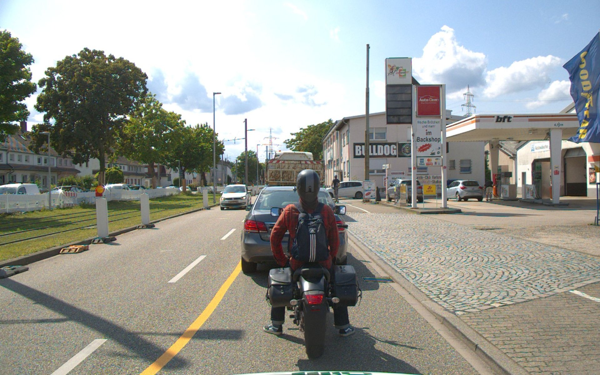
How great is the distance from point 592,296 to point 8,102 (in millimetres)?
27652

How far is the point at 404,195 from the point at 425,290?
69.6 ft

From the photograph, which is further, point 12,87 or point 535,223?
point 12,87

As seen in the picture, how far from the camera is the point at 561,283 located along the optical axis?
7287 mm

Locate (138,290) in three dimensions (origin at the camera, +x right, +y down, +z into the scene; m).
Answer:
(-2.41, 1.46, 7.33)

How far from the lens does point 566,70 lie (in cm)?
1743

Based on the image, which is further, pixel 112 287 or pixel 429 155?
pixel 429 155

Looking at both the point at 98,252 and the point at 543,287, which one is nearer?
the point at 543,287

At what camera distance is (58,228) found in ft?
62.9

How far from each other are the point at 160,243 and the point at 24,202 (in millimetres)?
18966

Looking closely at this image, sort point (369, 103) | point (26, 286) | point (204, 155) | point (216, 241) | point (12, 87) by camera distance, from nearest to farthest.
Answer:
point (26, 286) → point (216, 241) → point (12, 87) → point (369, 103) → point (204, 155)

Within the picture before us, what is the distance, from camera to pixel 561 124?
28721mm

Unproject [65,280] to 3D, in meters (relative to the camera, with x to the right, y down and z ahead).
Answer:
(-4.02, 1.53, 8.48)

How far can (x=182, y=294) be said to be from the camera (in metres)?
7.09

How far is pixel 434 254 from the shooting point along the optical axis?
1052 cm

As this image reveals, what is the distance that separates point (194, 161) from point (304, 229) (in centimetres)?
7041

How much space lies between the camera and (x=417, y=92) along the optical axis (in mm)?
25687

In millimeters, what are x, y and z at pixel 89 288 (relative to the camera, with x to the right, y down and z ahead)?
(-3289, 1508, 7696)

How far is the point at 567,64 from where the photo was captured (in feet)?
57.2

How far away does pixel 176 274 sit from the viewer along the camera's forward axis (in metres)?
8.55

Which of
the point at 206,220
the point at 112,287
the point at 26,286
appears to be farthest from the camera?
the point at 206,220

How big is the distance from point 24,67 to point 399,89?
18.8 meters

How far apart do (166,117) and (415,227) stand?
4593 cm
